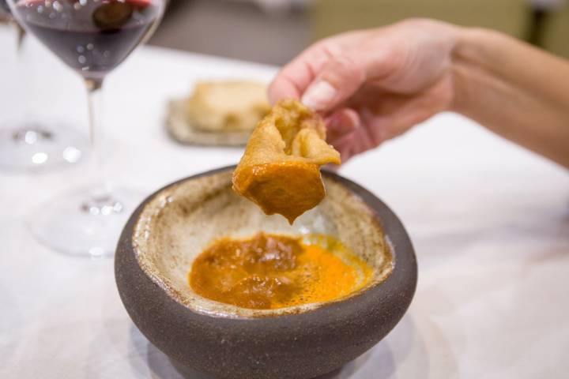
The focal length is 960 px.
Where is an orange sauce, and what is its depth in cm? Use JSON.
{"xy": [277, 271], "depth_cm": 52.0}
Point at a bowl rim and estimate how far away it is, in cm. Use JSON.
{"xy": [311, 314], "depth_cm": 45.0}
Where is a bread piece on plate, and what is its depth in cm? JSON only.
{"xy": [227, 105], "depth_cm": 73.7}
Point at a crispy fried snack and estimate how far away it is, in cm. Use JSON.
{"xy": [285, 161], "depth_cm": 47.0}
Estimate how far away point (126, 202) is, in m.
0.646
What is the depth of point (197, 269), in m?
0.518
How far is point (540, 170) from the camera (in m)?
0.726
